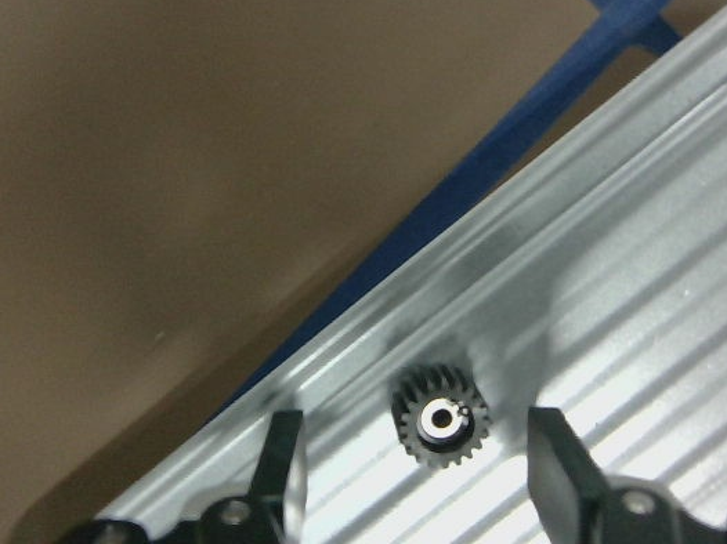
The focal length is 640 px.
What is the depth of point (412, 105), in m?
0.157
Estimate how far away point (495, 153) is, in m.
0.158
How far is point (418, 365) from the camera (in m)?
0.159
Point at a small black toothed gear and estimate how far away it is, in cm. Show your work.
Position in the image: (440, 409)
Edge pixels: (429, 366), (453, 462)
Size in the image = sqrt((453 - 429)**2 + (462 - 366)**2) = 99 px
Actual size ~ 2.2 cm
Depth = focal length * actual size / size in the image = 640 * 2.2 / 99 = 14.2 cm
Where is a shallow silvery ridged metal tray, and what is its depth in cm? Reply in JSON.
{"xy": [621, 289], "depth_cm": 16.0}
